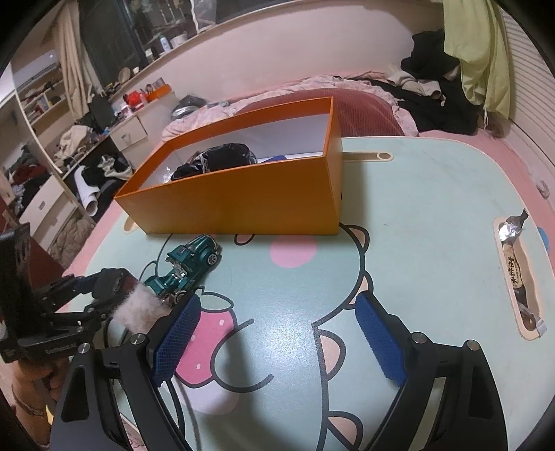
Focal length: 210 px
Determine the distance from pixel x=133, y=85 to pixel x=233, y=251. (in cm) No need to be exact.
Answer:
193
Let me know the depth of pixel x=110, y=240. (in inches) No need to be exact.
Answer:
11
